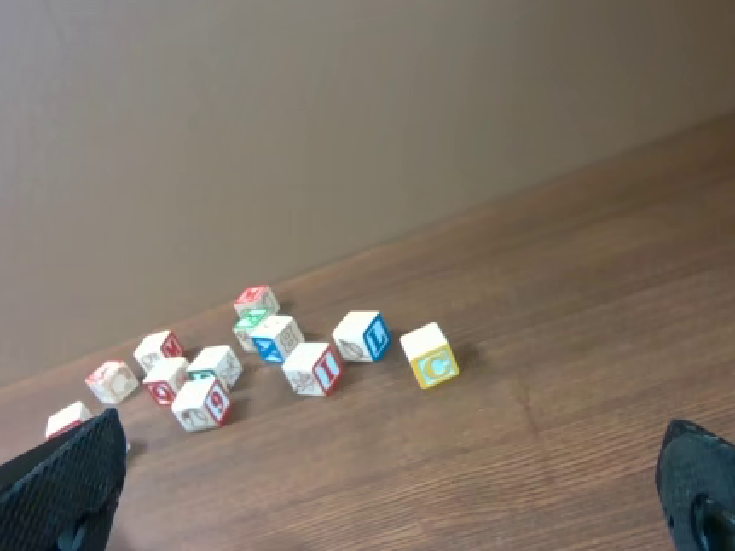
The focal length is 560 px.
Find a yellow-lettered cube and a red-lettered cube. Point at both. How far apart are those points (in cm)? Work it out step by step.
Yellow-lettered cube: at (428, 353), depth: about 38.2 cm
Red-lettered cube: at (164, 381), depth: about 48.4 cm
Difference in the image plane: about 23.0 cm
Depth difference = 48.4 - 38.2 = 10.2 cm
Distance = sqrt(difference in the image plane^2 + depth difference^2) = sqrt(23.0^2 + 10.2^2) = 25.2 cm
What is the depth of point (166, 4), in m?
0.53
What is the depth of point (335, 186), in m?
0.61
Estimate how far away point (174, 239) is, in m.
0.62
